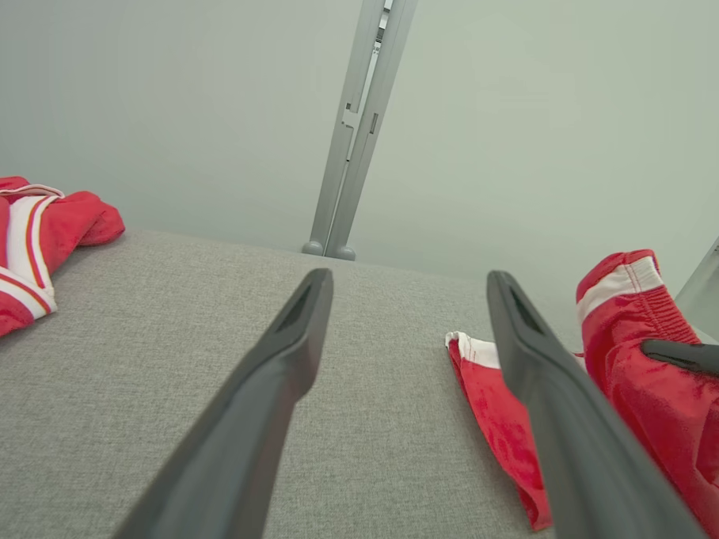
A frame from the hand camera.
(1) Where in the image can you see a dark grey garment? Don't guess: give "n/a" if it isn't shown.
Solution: n/a
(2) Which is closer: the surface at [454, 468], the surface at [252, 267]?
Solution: The surface at [454, 468].
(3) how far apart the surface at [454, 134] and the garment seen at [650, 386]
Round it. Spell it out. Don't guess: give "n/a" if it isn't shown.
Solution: Twenty-three inches.
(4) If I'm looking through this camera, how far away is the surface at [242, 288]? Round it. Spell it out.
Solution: Fourteen inches.
